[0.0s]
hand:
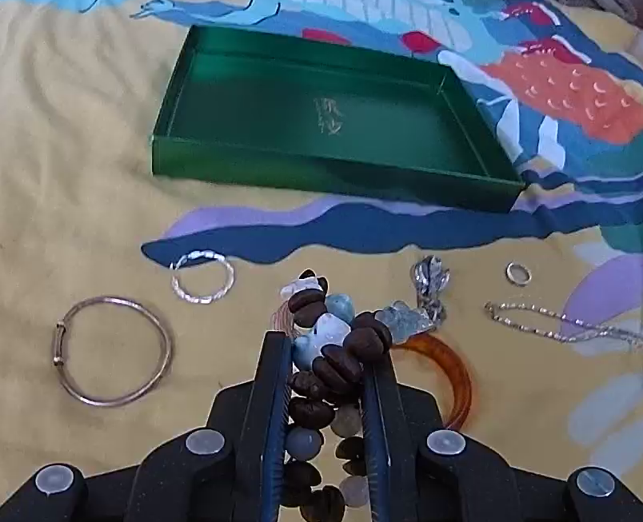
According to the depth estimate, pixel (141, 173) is 348 mm from the camera.
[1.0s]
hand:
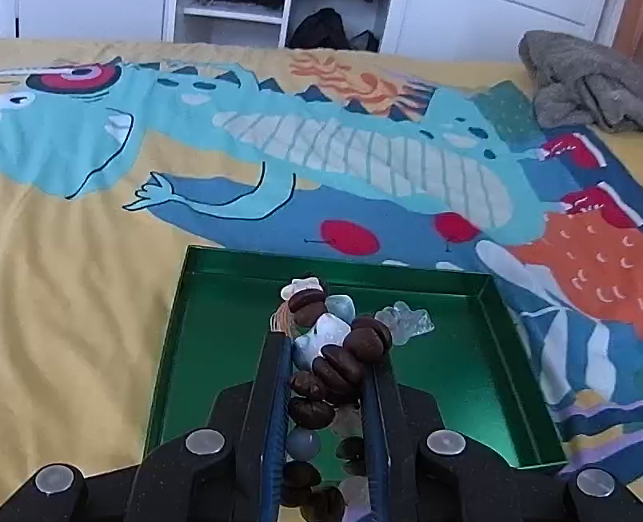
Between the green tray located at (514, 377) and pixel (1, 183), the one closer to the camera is the green tray located at (514, 377).
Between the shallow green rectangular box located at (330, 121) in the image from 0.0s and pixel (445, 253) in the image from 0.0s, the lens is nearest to pixel (445, 253) in the image from 0.0s.
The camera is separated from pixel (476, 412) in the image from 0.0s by 270 mm.
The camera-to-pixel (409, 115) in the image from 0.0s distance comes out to 490 mm.
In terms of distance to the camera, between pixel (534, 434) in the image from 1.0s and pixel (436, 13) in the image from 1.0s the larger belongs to pixel (436, 13) in the image from 1.0s.
